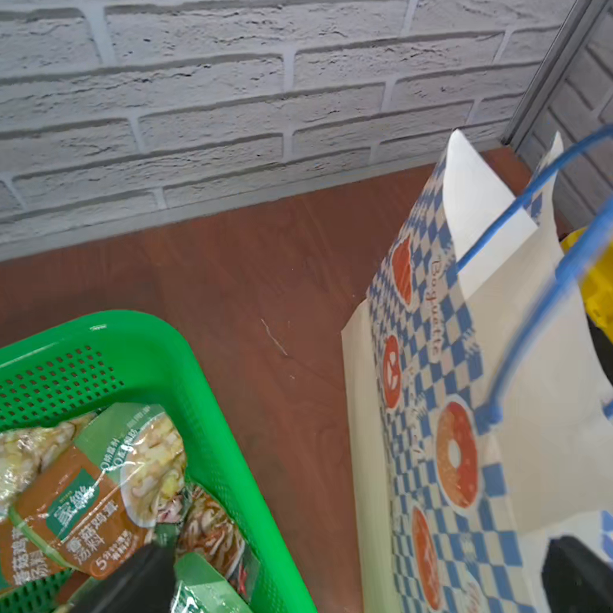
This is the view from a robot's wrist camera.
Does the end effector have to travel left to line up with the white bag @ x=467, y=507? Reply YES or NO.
NO
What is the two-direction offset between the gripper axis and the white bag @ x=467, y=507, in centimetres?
right by 5.0 centimetres, then down by 7.3 centimetres
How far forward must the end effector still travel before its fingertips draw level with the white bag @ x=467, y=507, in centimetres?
7.2 centimetres
